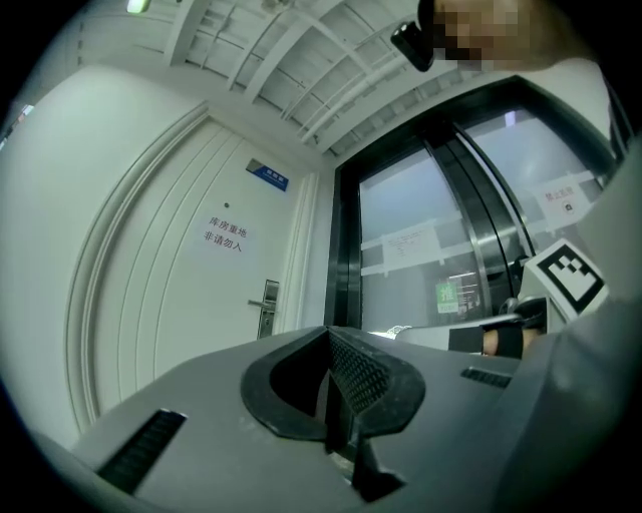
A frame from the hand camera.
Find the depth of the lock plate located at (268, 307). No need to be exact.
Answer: 69 centimetres.
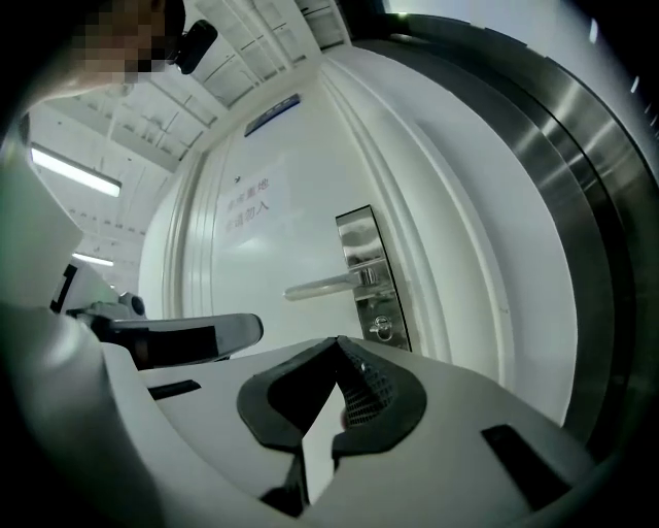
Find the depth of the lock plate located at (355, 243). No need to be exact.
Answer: 26 centimetres.
